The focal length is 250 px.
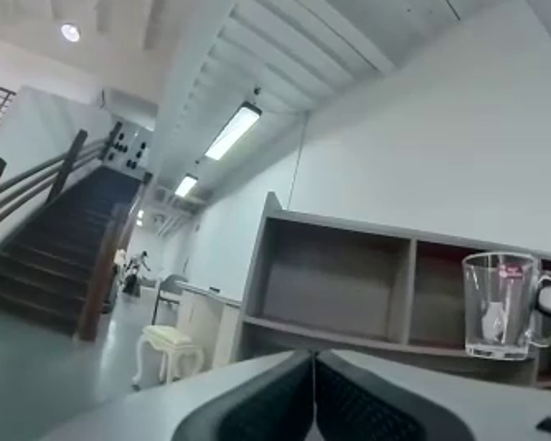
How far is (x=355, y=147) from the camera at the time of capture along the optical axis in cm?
162.1

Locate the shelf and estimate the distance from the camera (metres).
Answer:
[350, 286], 0.566 metres

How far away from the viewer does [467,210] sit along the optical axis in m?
0.824

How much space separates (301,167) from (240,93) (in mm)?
1034

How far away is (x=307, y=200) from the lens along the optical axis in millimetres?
1905

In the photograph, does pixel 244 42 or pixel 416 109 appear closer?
pixel 416 109

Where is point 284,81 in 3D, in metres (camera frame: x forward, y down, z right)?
(2.141, -1.276, 0.056)

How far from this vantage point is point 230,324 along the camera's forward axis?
4.526 ft

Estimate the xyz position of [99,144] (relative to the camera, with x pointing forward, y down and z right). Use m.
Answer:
(5.113, -1.727, -4.023)

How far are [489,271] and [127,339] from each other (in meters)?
3.182

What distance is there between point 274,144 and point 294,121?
1.432ft

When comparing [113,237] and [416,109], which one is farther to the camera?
[113,237]

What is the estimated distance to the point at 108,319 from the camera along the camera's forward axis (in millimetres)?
2997

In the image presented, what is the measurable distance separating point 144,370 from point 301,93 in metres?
2.750

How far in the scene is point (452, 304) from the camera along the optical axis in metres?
0.480

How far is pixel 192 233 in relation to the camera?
190.60 inches

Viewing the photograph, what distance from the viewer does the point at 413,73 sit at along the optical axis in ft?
4.418

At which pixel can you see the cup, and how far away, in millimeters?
(500, 306), 171 millimeters

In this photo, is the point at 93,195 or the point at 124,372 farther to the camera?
the point at 93,195
